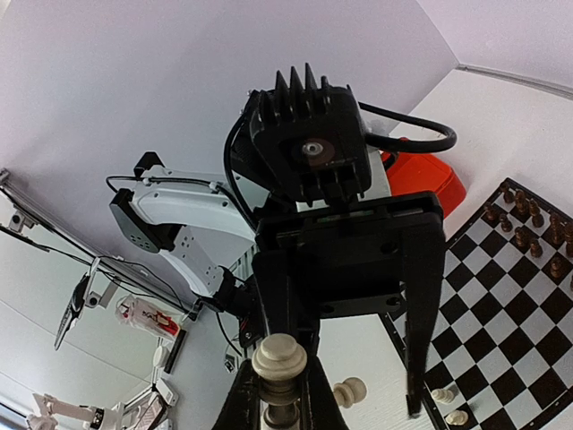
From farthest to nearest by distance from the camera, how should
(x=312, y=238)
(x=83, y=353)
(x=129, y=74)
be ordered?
(x=83, y=353) → (x=129, y=74) → (x=312, y=238)

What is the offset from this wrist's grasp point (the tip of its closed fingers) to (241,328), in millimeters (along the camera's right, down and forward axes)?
(-87, 202, 567)

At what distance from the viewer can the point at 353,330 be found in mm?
462

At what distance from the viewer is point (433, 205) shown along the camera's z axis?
0.140 meters

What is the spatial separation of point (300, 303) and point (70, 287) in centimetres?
150.4

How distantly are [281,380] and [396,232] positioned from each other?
3.40 inches

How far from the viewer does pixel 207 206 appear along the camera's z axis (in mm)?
309

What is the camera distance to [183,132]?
2.152 feet

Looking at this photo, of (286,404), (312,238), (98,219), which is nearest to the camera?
(286,404)

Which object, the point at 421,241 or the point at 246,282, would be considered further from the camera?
the point at 246,282

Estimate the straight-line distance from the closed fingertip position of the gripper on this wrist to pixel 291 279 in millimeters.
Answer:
55

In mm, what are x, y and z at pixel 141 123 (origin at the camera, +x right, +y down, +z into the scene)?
(-315, -209, 628)

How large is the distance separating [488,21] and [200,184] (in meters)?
0.607

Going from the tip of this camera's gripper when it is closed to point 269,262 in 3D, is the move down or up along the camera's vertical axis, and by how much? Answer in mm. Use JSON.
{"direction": "up", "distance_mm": 30}

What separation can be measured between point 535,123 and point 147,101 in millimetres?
763

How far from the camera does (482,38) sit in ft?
1.592

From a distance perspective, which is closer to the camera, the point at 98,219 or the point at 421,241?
the point at 421,241

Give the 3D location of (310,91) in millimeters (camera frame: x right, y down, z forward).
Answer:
(10, -40, 95)

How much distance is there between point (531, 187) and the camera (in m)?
0.338

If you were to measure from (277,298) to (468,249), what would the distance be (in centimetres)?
34.5

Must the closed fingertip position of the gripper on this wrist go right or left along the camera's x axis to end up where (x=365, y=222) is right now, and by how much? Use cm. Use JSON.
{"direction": "right", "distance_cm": 4.2}

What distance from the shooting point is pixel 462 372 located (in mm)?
277

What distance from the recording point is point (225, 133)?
672mm

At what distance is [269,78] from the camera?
2.053ft

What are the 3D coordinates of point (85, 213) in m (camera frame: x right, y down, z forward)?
(-0.518, -0.005, 0.708)

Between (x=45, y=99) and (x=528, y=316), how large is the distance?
38.12 inches

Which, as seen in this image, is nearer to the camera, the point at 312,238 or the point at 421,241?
the point at 421,241
